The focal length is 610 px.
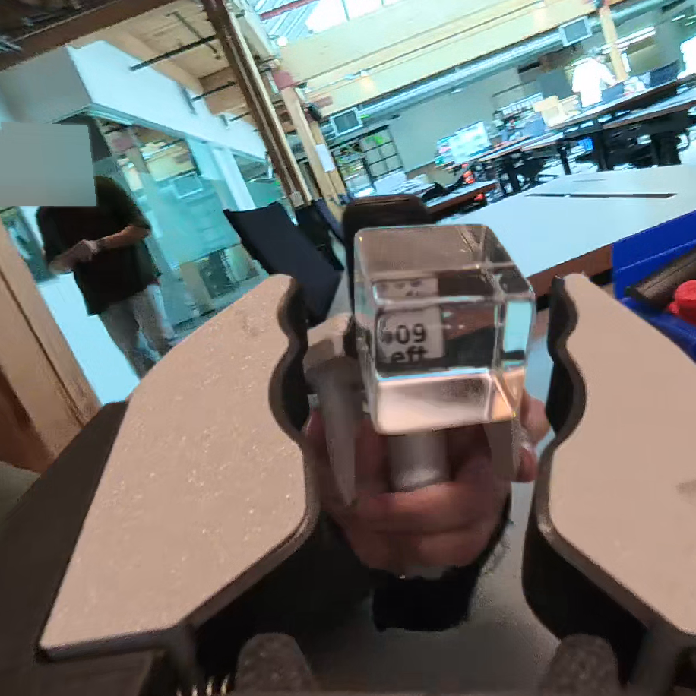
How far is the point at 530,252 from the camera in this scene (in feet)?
2.988

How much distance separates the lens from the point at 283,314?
114 millimetres

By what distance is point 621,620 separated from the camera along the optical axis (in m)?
0.064

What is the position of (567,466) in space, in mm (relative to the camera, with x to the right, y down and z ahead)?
(30, 15, 78)

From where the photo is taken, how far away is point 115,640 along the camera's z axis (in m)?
0.067

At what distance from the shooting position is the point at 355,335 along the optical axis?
0.575 feet

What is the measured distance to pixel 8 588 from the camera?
7.3 centimetres

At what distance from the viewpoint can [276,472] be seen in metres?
0.082

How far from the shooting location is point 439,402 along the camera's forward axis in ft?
0.485

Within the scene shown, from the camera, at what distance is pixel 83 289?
10.621 ft
